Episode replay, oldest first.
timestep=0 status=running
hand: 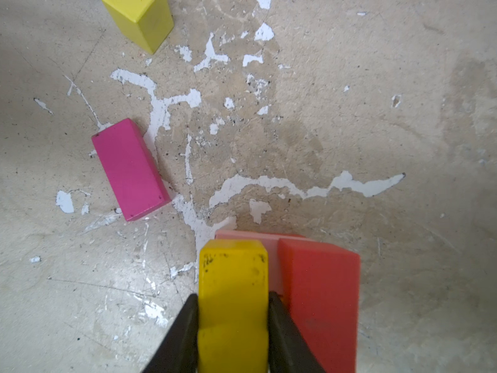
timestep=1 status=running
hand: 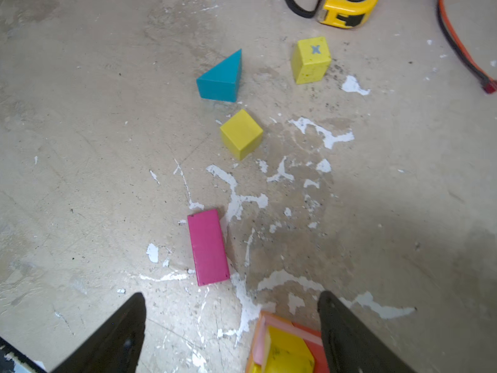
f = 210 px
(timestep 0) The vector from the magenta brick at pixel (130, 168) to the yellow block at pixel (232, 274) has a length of 9.8 centimeters.
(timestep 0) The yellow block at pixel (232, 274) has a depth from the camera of 8.6 centimeters.
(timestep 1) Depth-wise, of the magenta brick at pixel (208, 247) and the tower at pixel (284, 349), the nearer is the tower.
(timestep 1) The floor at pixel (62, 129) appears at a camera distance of 21.8 centimeters.
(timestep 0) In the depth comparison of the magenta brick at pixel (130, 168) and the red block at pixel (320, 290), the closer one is the red block.
